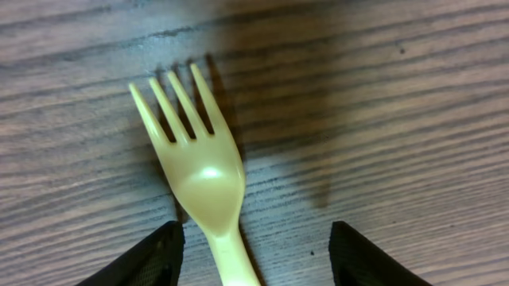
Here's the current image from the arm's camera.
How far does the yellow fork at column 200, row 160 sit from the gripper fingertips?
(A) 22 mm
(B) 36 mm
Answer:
(B) 36 mm
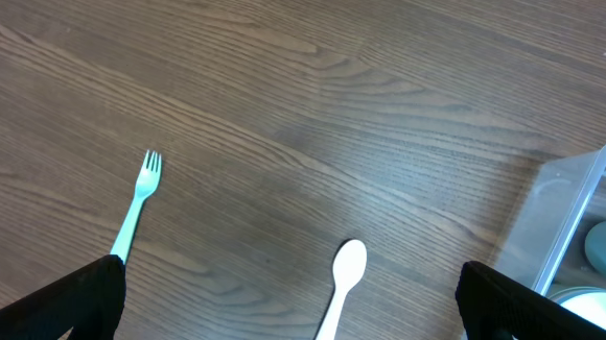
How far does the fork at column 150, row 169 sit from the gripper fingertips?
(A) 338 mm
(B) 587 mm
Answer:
(A) 338 mm
